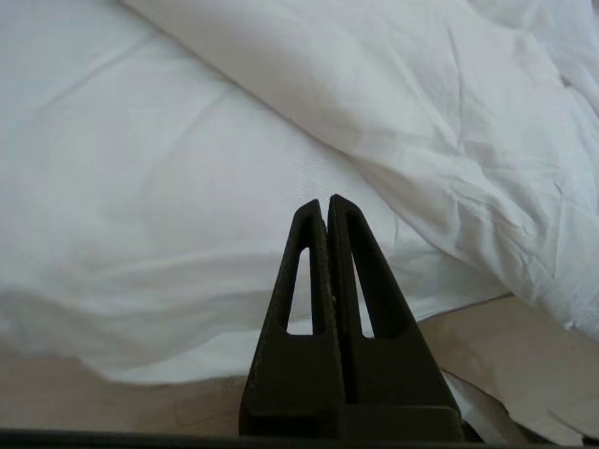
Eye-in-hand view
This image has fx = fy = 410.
Comparing how far the spot at pixel <435, 264> and the spot at pixel <115, 207> are from the camera, the nearer is the spot at pixel <115, 207>.
The depth of the spot at pixel <307, 85> is 0.36 metres.
Straight-line distance, the spot at pixel <575, 118> to the spot at pixel <115, 207>: 0.43 metres.
Relative to the camera, the spot at pixel <194, 320> sits at a depth of 0.40 metres.
Judging by eye, the spot at pixel <575, 118> is 0.39 metres from the camera.
The actual distance between the spot at pixel <435, 264> and the spot at pixel <194, 320> is close to 0.28 metres.
